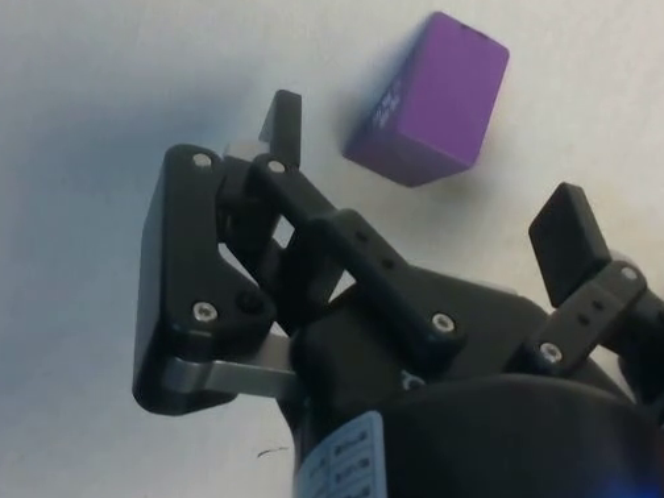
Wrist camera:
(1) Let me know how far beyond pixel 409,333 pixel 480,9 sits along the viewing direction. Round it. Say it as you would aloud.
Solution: Eleven centimetres.
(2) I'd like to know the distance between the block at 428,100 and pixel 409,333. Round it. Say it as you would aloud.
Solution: Twelve centimetres.
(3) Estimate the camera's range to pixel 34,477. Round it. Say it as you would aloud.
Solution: Thirty-eight centimetres.
